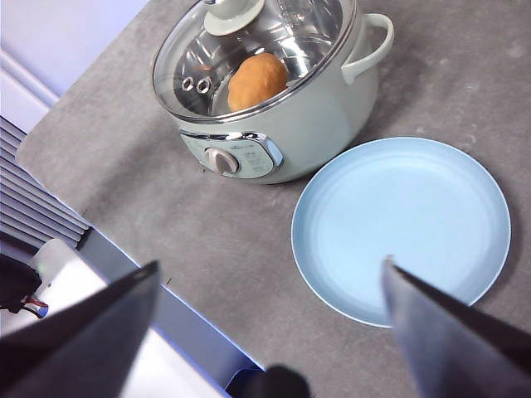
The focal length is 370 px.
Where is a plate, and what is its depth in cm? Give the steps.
Position in the image: (402, 229)
Opposite edges: (294, 258), (506, 199)
Span in pixels = √((506 - 294)² + (258 - 199)²) = 220 px
Real span ≈ 20.2 cm
Depth = focal length · real span / span in pixels = 370 · 20.2 / 220 = 34.0 cm
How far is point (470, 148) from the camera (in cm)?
39.4
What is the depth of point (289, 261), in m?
0.408
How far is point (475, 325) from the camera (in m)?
0.089
